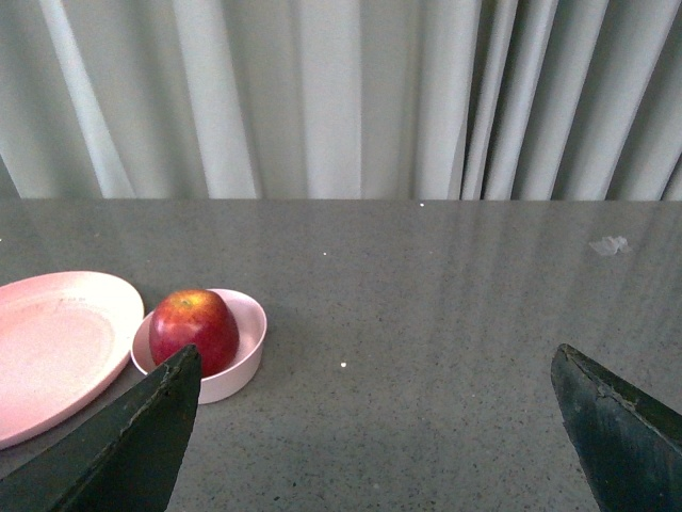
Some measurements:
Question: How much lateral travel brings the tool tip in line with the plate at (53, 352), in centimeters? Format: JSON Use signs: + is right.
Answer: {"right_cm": -29.1}

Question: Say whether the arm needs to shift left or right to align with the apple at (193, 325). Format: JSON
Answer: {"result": "left"}

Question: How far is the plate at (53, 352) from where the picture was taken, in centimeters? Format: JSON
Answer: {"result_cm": 41.3}

